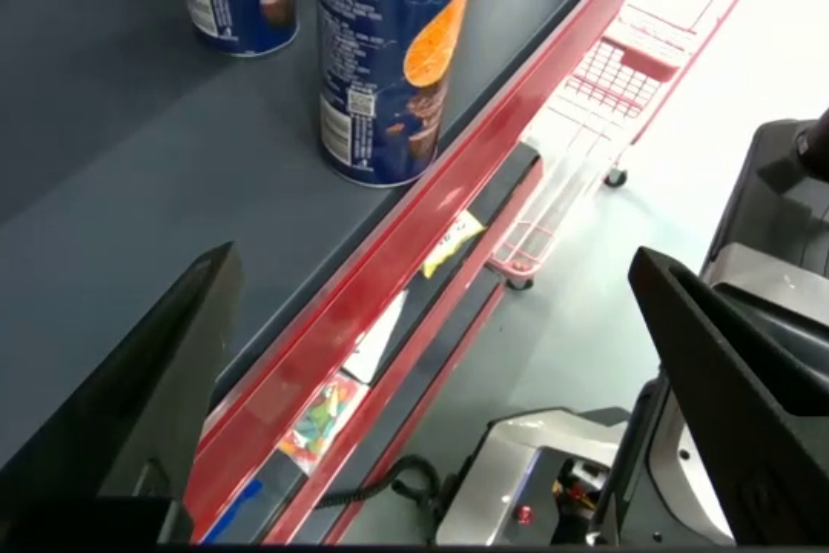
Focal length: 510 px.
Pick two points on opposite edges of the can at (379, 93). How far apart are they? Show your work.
Physical span ≈ 5.9 cm
Opposite edges: (321, 93), (445, 93)
Span in pixels = 445 − 321 = 124 px
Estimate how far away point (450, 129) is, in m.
0.29
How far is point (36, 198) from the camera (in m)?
0.25
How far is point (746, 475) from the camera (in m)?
0.09
